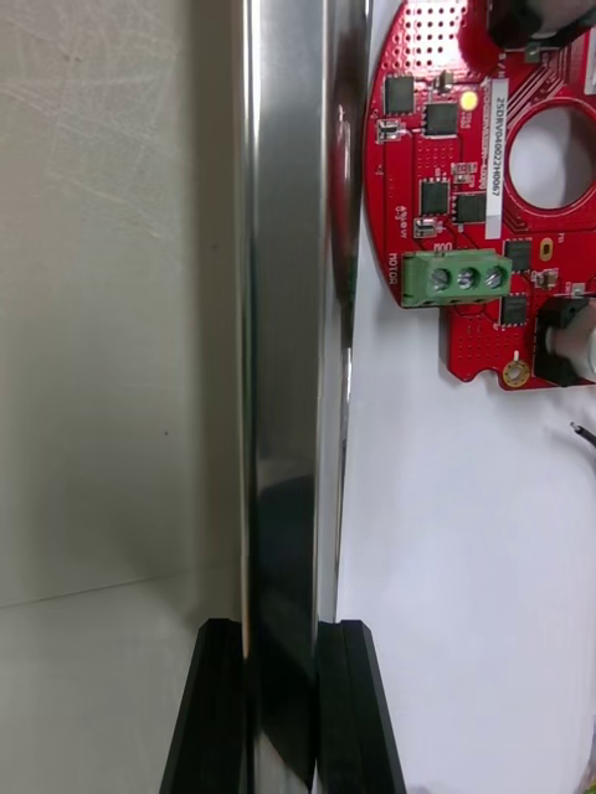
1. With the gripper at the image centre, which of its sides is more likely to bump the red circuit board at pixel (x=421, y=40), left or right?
right
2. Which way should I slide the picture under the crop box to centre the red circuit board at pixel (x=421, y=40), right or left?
left
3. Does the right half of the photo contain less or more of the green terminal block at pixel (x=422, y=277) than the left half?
more
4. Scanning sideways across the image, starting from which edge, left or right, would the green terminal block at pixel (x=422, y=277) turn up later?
left
